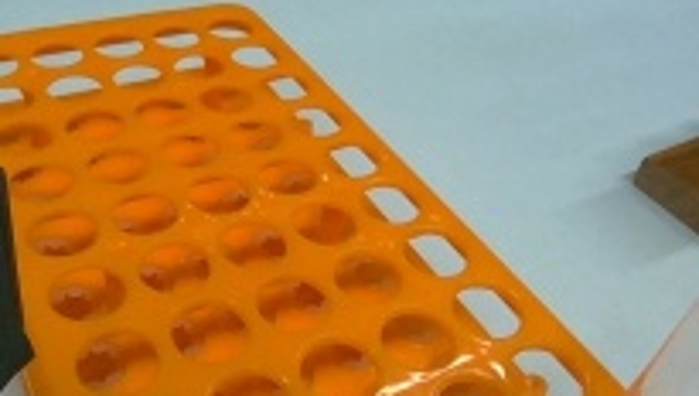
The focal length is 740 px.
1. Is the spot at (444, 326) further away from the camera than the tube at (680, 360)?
Yes
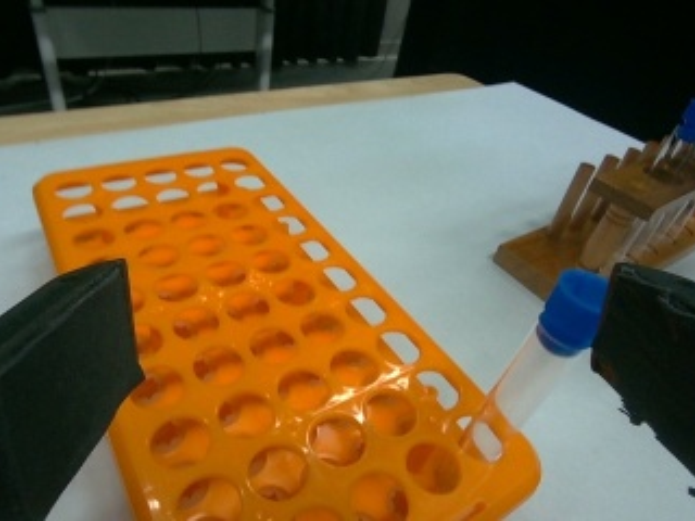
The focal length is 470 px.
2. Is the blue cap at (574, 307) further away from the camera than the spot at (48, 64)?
No
